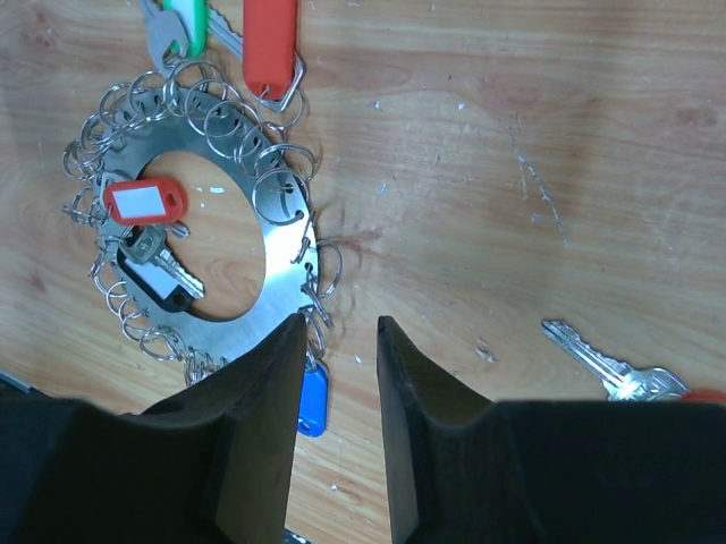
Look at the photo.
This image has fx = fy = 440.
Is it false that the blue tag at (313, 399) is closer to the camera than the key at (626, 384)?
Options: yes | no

yes

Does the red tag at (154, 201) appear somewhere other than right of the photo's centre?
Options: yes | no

yes

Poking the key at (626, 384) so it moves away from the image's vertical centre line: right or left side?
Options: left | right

left

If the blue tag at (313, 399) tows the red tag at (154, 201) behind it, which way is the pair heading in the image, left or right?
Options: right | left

right

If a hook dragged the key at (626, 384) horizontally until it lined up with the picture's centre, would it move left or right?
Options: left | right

left

